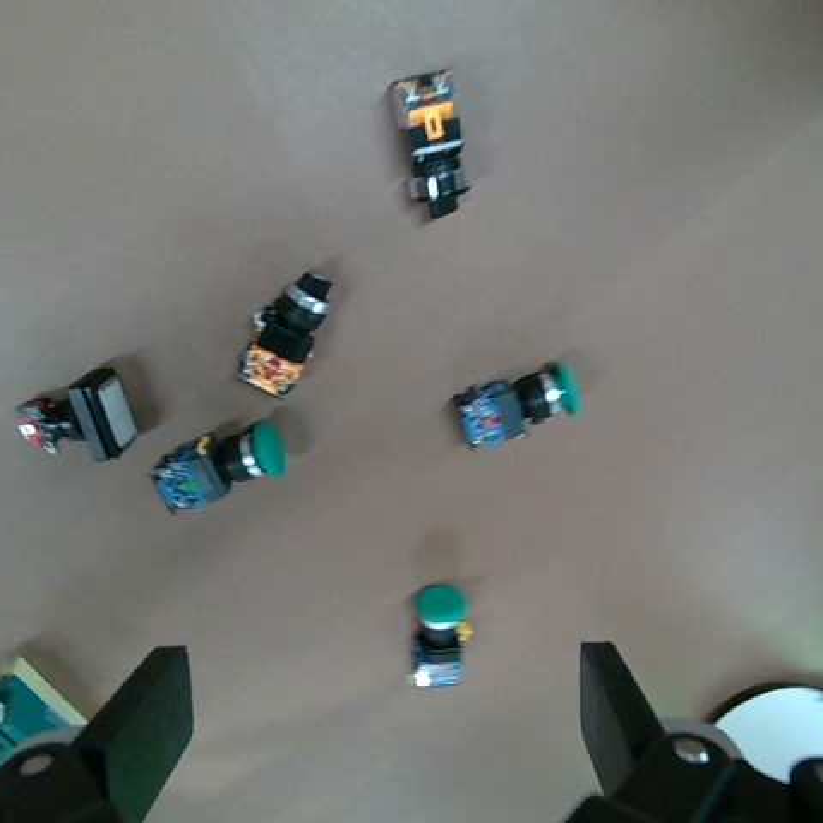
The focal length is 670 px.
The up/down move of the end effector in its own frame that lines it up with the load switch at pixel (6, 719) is 18.2 centimetres down.
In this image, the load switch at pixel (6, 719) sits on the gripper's left.
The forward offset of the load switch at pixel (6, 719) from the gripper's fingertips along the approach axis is 27.1 centimetres.
